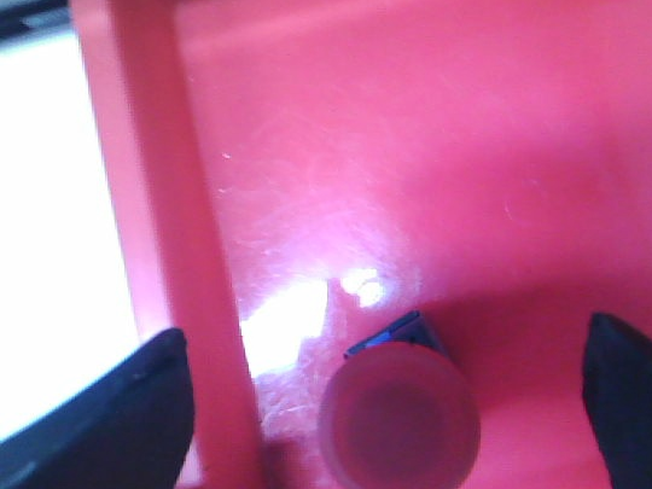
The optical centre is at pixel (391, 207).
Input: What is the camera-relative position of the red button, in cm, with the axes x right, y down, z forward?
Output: [0.2, 5.0, 13.5]
